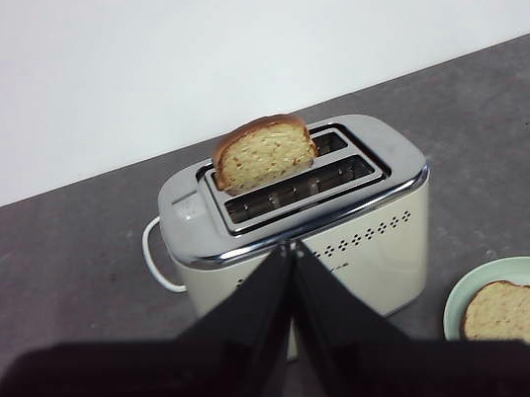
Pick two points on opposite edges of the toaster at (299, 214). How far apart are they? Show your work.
Real size ≈ 25.6 cm
Endpoints: (156, 216), (427, 214)
Apparent size = √((427 − 156)² + (216 − 214)²) = 271 px
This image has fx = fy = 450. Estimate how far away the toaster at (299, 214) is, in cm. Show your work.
Depth = focal length × real size / apparent size = 450 × 25.6 / 271 = 42.5 cm
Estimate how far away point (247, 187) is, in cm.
43.1
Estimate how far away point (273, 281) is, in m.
0.102
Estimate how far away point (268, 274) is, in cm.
10.6
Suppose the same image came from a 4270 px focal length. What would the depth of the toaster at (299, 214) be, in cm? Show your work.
Depth = focal length × real size / apparent size = 4270 × 25.6 / 271 = 403.4 cm
